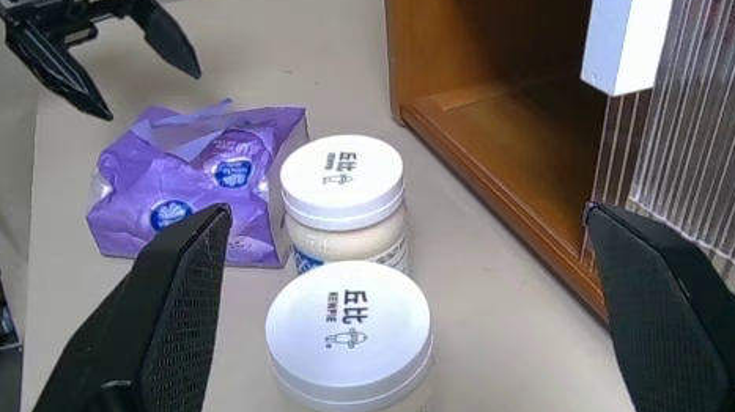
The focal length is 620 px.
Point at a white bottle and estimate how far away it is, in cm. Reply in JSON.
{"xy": [350, 324], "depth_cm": 19.7}
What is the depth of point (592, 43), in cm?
22.7
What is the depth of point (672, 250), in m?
0.085
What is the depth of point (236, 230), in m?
0.343
